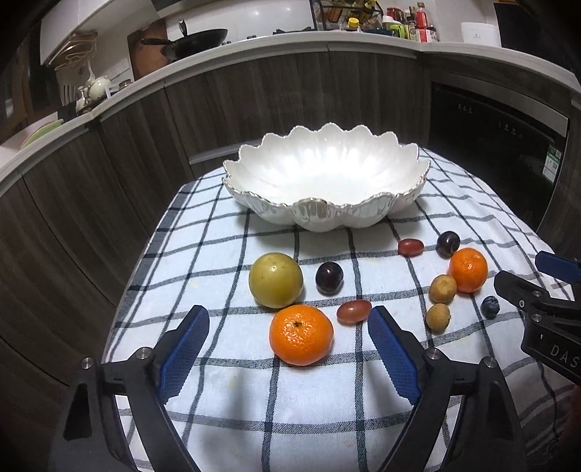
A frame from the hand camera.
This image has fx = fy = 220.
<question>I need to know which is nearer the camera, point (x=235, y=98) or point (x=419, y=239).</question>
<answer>Point (x=419, y=239)</answer>
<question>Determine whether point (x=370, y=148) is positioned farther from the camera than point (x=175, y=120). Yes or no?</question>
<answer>No</answer>
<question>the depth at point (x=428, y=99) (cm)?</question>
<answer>63.6 centimetres</answer>
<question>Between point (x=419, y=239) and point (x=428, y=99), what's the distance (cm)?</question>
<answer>79.8 centimetres</answer>
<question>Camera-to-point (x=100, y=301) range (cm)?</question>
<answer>59.1 centimetres</answer>
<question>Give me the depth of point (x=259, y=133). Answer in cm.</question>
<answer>75.6 centimetres</answer>
